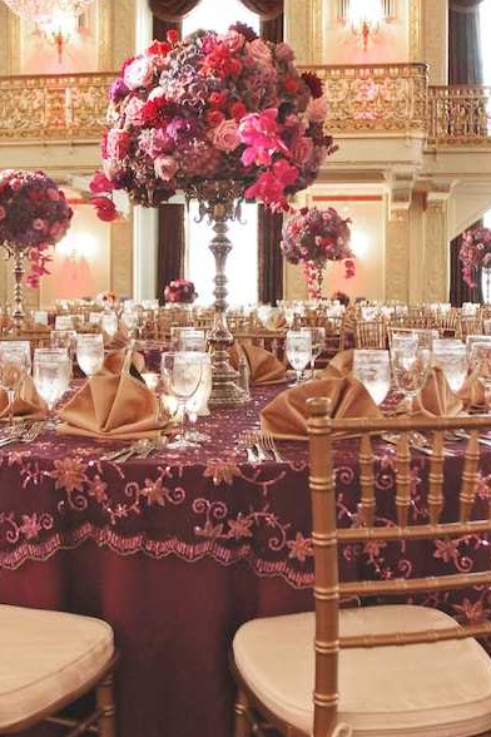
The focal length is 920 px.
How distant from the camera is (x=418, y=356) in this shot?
7.37ft

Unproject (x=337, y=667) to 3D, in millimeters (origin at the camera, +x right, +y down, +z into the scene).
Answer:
(144, 470, 1486)

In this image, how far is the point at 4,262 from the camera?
43.3 ft

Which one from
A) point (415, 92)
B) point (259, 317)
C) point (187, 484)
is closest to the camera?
point (187, 484)

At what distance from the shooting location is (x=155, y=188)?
2.68m

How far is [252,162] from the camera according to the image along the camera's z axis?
95.4 inches

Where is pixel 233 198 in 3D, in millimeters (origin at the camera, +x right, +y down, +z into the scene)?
(-35, -504, 2698)

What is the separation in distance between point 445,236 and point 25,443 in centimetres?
1164

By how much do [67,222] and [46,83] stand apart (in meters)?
7.35

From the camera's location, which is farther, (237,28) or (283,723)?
(237,28)

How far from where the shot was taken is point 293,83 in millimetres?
2604

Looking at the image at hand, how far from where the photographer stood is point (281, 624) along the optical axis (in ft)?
5.93

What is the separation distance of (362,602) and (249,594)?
0.24 metres

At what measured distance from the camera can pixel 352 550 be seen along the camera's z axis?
6.43 feet

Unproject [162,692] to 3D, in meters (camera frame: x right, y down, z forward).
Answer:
(-0.18, 0.68, 1.97)

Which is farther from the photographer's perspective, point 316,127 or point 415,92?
point 415,92

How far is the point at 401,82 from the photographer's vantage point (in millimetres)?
11673

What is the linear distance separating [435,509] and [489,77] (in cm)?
1376

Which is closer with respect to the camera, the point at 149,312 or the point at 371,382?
the point at 371,382

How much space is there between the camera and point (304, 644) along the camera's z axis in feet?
5.63

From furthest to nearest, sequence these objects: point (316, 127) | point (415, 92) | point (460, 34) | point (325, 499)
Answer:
point (460, 34)
point (415, 92)
point (316, 127)
point (325, 499)

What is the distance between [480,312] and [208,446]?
6.44 meters

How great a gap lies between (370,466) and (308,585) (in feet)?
1.27
